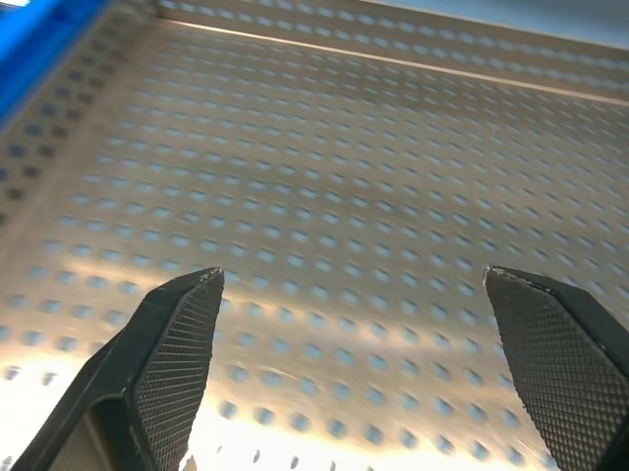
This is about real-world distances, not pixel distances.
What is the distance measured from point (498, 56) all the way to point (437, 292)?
23.2 cm

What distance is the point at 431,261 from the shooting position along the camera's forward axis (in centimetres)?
23.0

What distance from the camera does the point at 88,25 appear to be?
0.28m

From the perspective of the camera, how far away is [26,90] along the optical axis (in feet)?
0.77

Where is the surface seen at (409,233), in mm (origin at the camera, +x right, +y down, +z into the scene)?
(62, -1, 240)

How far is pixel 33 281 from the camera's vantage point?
0.20 metres

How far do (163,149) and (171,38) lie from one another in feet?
0.43

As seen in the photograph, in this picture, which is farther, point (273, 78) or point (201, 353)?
point (273, 78)

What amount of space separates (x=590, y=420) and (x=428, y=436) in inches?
5.04

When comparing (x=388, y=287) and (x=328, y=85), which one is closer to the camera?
(x=388, y=287)

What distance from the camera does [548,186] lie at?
27.6 cm

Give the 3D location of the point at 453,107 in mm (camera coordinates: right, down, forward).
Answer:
(118, -105, 316)

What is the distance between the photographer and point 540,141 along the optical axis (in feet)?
0.99

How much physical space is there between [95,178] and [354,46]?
237mm

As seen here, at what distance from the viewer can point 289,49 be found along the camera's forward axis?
13.25 inches

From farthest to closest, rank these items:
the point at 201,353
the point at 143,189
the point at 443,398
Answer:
1. the point at 143,189
2. the point at 443,398
3. the point at 201,353

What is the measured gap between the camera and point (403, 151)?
0.922ft

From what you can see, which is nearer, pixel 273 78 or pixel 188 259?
pixel 188 259

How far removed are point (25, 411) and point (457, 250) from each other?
234 mm

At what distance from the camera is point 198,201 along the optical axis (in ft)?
0.78

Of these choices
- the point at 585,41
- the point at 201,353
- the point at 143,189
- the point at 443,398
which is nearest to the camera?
the point at 201,353

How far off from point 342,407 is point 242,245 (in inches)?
4.01

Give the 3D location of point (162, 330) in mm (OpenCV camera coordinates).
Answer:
(-26, 17, 67)
